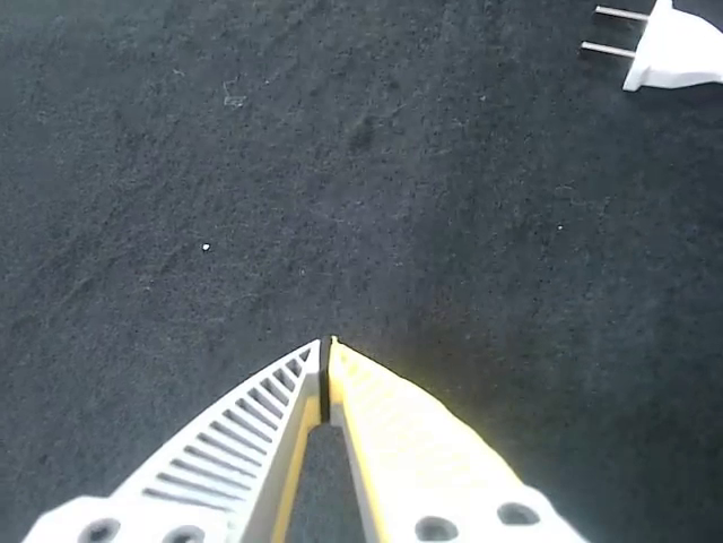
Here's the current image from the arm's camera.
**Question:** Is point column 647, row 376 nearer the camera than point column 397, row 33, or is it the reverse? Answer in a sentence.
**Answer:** From the camera's viewpoint, the closer of point column 647, row 376 and point column 397, row 33 is point column 647, row 376.

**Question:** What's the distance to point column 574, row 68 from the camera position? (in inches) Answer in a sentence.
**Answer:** From the viewpoint of this photo, point column 574, row 68 is 6.2 in away.

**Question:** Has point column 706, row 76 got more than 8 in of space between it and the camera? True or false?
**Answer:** False.

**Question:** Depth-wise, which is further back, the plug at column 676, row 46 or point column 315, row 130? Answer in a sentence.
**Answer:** Between point column 315, row 130 and the plug at column 676, row 46, the one that lies farther from the camera is point column 315, row 130.

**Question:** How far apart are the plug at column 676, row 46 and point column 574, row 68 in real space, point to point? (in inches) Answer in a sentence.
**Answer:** Measured in 3D, the distance from the plug at column 676, row 46 to point column 574, row 68 is 1.0 in.

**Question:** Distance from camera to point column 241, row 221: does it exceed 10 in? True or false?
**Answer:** False.

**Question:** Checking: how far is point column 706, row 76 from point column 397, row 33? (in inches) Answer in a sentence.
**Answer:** The Euclidean distance from point column 706, row 76 to point column 397, row 33 measures 3.6 in.

